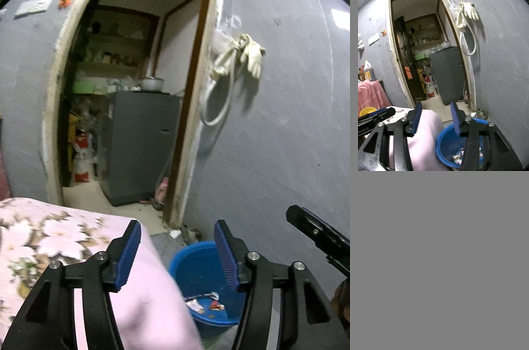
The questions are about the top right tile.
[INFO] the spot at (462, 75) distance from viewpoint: 1.225 metres
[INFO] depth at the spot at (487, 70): 0.684 metres
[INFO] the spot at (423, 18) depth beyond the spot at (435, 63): 0.492 metres
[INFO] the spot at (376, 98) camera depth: 0.534 metres
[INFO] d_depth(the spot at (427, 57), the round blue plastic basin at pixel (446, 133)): 1.521 metres
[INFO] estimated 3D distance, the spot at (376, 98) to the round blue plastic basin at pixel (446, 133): 0.643 metres
